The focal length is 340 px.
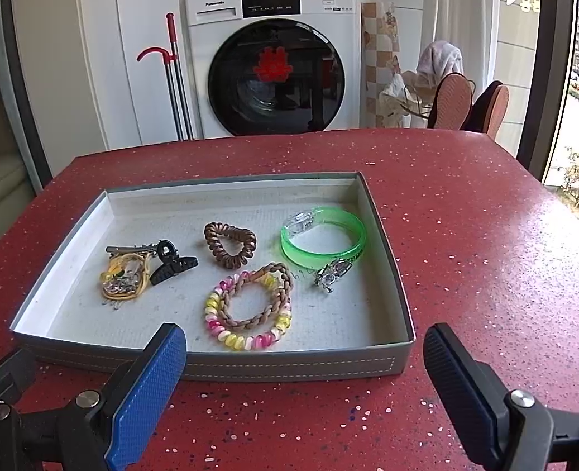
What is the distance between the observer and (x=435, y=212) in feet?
1.12

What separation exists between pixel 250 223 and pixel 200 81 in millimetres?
999

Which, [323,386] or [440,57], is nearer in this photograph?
[323,386]

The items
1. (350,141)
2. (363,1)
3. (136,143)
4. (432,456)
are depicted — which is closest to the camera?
(432,456)

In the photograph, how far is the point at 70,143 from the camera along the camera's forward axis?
0.93m

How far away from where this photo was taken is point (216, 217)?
0.35 metres

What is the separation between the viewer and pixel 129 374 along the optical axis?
0.08 m

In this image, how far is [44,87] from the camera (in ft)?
2.62

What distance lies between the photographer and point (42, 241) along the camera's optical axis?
0.35m

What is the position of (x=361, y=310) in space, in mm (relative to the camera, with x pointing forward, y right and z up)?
(241, 52, -55)

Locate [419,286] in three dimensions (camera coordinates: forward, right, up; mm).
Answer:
(260, 104, -41)

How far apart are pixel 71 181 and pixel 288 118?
0.90m

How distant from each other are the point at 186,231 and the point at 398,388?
0.797 ft

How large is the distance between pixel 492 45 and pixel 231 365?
1161 mm

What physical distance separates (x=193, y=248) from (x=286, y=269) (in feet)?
0.34

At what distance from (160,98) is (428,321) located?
4.099ft

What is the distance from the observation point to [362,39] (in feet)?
3.66

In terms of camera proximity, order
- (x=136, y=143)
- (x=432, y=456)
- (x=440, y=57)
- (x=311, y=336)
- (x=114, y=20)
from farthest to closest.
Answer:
(x=136, y=143)
(x=114, y=20)
(x=440, y=57)
(x=311, y=336)
(x=432, y=456)

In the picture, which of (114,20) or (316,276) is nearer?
(316,276)

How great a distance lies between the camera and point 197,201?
14.17 inches

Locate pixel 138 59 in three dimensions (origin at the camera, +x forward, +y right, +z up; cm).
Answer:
(87.5, -46.3, 53.3)

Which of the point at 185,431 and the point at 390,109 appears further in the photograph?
the point at 390,109

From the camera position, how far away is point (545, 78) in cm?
70.0
